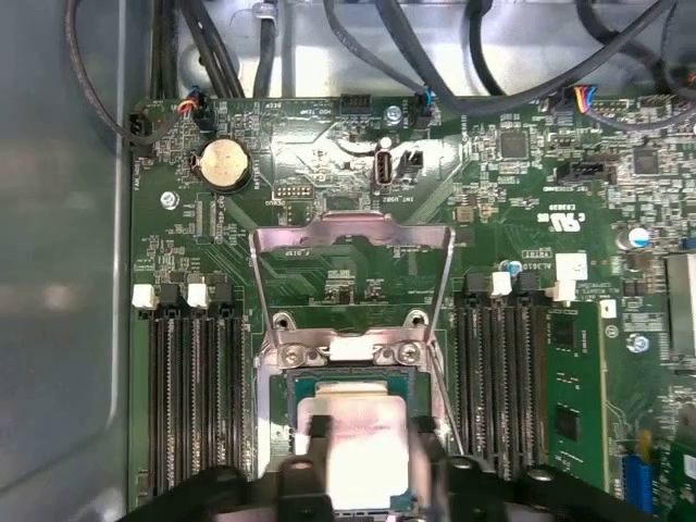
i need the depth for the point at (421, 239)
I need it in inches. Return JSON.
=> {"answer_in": 7.1}
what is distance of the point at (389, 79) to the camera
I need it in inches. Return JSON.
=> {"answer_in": 7.8}
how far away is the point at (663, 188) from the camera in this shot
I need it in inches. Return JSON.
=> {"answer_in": 7.3}
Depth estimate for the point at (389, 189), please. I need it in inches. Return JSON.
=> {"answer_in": 7.2}
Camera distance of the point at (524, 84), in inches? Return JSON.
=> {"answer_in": 7.9}
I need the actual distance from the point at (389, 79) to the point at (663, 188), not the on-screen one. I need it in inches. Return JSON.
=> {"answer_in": 5.1}
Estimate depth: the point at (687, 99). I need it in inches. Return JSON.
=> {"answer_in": 7.1}
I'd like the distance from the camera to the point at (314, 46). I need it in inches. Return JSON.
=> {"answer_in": 7.9}
